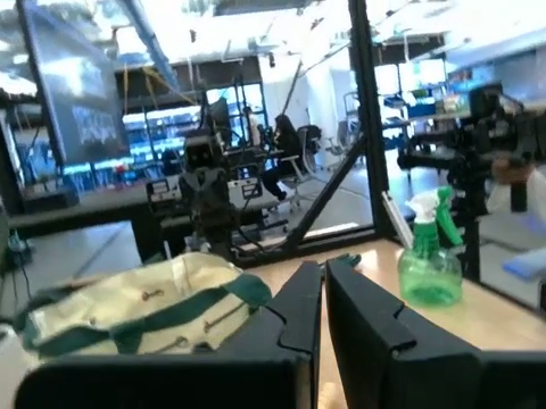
Work out how far the spot at (213, 33) is from the camera's viewpoint. Roughly is fine. Reply in plain English. -> About 4.8 meters.
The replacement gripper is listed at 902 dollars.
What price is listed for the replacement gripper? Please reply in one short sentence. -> The replacement gripper is listed at 902 dollars.
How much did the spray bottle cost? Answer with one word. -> Unknown
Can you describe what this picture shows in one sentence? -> A gripper's dark jaws reach over a light wooden table holding a cream and green fabric item and a spray bottle, with robotic equipment and a seated person in a bright workspace behind.
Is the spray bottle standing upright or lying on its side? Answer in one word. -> Upright
When you look at this photo, can you tell me which of the two, the green spray bottle @ (429, 260) or the spot at (403, 44), is positioned farther away from the camera that took it? Reply in plain English. -> The spot at (403, 44) lies farther out.
